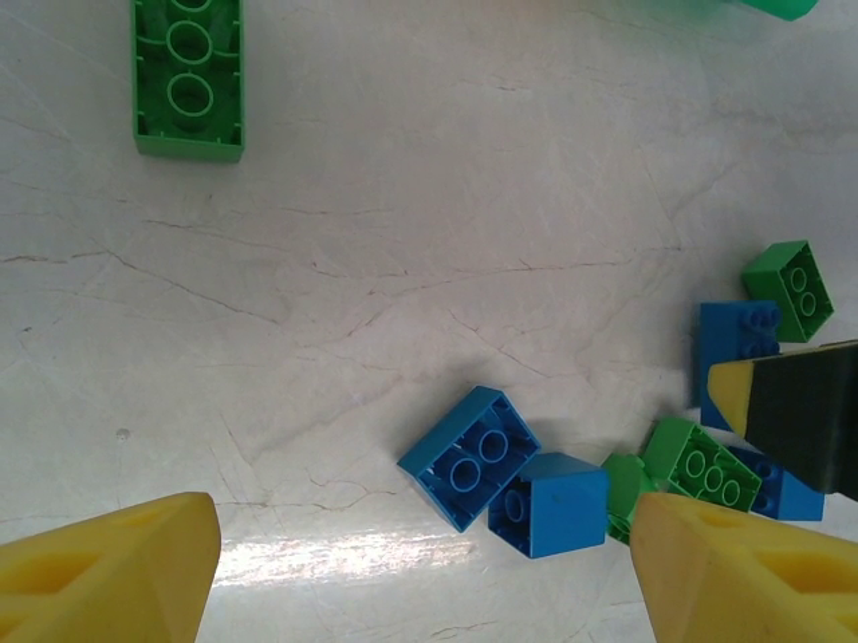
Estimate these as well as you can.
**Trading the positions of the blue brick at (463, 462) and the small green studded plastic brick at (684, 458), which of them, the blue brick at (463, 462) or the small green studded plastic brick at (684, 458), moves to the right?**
the blue brick

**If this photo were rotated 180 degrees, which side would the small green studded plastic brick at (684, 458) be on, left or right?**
left

